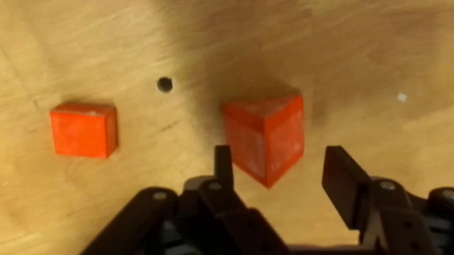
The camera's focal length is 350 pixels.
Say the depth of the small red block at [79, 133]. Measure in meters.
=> 0.201
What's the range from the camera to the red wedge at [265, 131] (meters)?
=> 0.169
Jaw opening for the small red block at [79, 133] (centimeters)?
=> 3.6
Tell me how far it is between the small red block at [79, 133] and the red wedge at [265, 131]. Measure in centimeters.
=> 10.7
